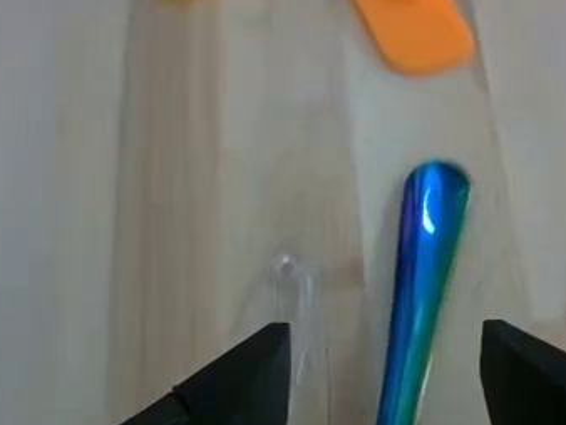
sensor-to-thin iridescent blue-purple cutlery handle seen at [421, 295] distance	0.152 m
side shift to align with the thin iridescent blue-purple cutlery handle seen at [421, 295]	right 0.010 m
